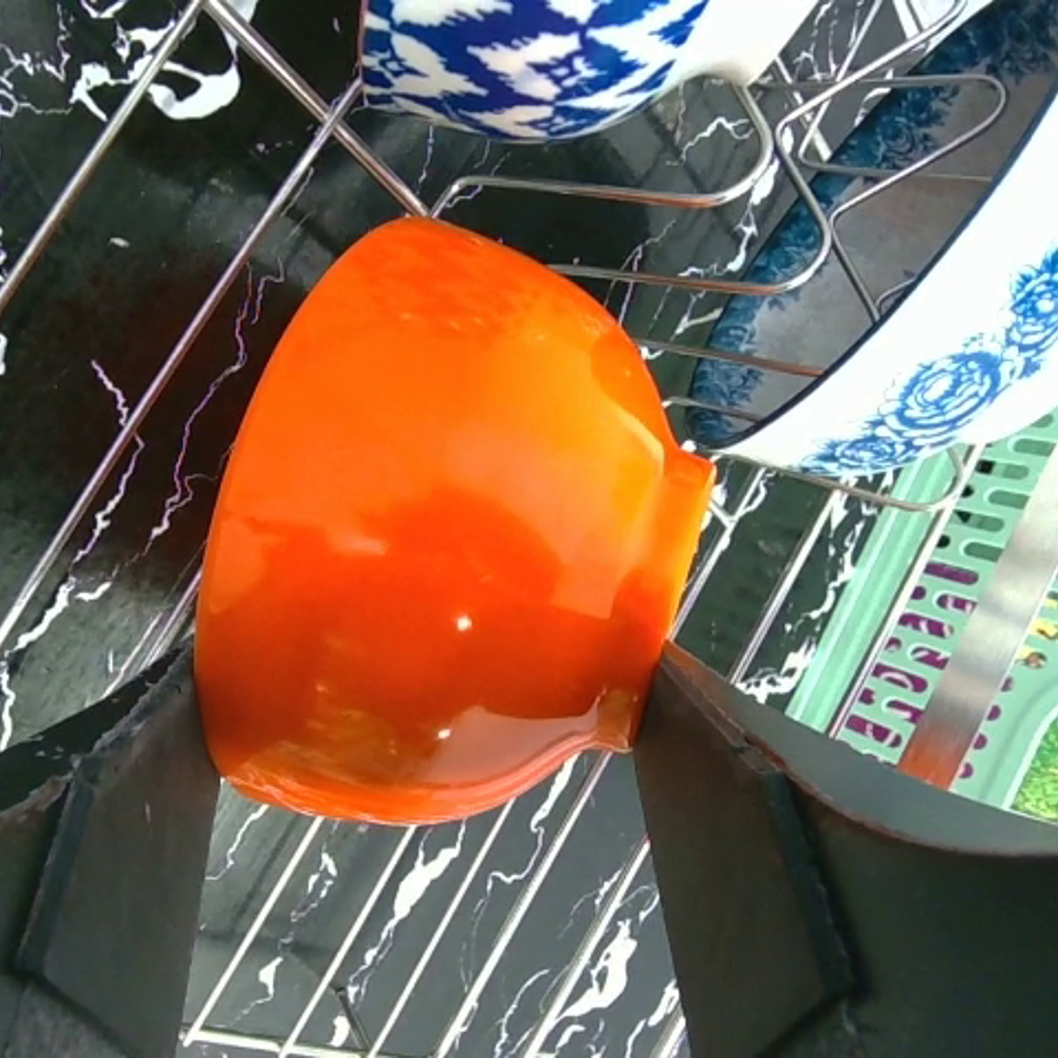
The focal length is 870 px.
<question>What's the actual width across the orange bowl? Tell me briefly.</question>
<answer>For the orange bowl, the width is 67 millimetres.</answer>
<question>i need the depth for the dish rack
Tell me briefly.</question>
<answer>The distance between the lens and the dish rack is 344 millimetres.</answer>
